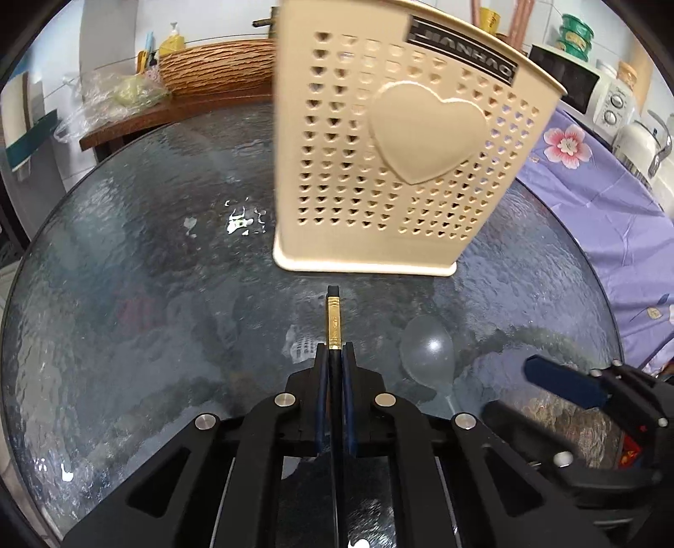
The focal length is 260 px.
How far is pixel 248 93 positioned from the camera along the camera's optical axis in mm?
456

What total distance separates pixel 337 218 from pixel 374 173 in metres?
0.034

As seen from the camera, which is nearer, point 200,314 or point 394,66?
point 394,66

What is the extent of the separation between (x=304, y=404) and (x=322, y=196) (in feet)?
0.306

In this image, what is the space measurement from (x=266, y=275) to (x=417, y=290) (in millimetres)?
99

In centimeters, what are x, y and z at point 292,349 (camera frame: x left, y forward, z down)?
(2.3, 13.1, 3.4)

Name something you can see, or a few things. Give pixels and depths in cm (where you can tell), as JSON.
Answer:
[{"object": "clear plastic spoon", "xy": [428, 352]}, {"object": "round textured glass table", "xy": [148, 295]}, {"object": "woven basket", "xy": [215, 68]}, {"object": "gold band", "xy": [334, 321]}, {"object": "purple floral cloth", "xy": [598, 181]}, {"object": "cream utensil holder", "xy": [392, 169], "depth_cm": 10.9}]

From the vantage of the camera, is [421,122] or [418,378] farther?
[418,378]

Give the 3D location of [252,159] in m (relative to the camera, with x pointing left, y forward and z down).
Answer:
(0.092, 0.250, -0.136)

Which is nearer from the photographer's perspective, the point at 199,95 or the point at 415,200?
the point at 415,200

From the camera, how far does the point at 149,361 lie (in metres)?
0.110

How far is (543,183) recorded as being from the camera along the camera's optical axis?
466 mm

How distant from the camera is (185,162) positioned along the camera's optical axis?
0.239 metres

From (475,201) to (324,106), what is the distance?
0.097 m

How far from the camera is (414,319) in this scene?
0.154 m

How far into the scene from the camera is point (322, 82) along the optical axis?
2.92 inches

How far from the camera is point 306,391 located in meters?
0.085

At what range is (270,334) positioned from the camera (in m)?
0.135
